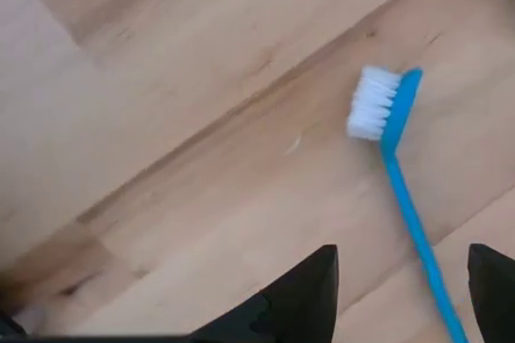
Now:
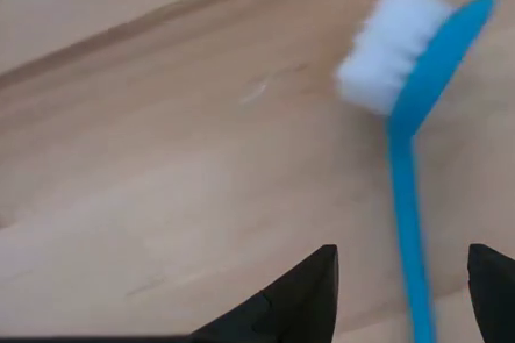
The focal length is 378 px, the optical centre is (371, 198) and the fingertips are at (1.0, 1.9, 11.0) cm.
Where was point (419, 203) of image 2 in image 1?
[408, 187]
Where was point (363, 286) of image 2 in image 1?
[383, 251]
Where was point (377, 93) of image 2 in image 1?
[370, 130]
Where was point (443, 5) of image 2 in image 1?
[395, 76]
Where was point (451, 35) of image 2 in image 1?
[404, 91]
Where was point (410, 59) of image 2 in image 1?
[385, 109]
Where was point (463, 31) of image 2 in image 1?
[410, 87]
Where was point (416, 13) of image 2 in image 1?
[382, 84]
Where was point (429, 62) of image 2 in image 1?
[396, 107]
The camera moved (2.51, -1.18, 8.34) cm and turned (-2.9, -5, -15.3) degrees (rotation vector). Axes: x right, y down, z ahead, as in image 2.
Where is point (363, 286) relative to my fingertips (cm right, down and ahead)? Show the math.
Match in image 1: (383, 251)
Lens distortion: small
Without the rotation = (383, 251) rotated by (2.9, 5, 15.3) degrees = (404, 238)
Parallax in y = 238 − 286 = -48 px
Pixels from centre = 238 − 198 = 40 px
Depth = (focal length × move down − pixels from centre × move ahead) / parallax = (378 × (-1.18) − 40 × 8.34) / (-48) = (-446.04 − 333.6) / (-48) = -779.64 / (-48) = 16.2 cm
Right of the camera = (x − centre x) × depth / focal length = (363 − 371) × 16.2 / 378 = -0.3 cm
Down from the camera = (y − centre y) × depth / focal length = (286 − 198) × 16.2 / 378 = 3.8 cm
From the fingertips = (right, down, depth) − fingertips = (-0.3, 3.8, 16.2) − (1.0, 1.9, 11.0) = (-1.3, 1.9, 5.2) cm
If I closed now, would that point be between the fingertips? no
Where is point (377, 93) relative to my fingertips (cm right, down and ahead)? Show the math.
Match in image 1: (370, 130)
Lens distortion: small
Without the rotation = (370, 130) rotated by (2.9, 5, 15.3) degrees = (424, 116)
Parallax in x = 424 − 377 = 47 px
Pixels from centre = 424 − 371 = 53 px
Depth = (focal length × move right − pixels from centre × move ahead) / parallax = (378 × 2.51 − 53 × 8.34) / 47 = (948.78 − 442.02) / 47 = 506.76 / 47 = 10.8 cm
Right of the camera = (x − centre x) × depth / focal length = (377 − 371) × 10.8 / 378 = 0.2 cm
Down from the camera = (y − centre y) × depth / focal length = (93 − 198) × 10.8 / 378 = -3.0 cm
From the fingertips = (right, down, depth) − fingertips = (0.2, -3.0, 10.8) − (1.0, 1.9, 11.0) = (-0.8, -4.9, -0.2) cm
If I closed now, would that point be between the fingertips? no
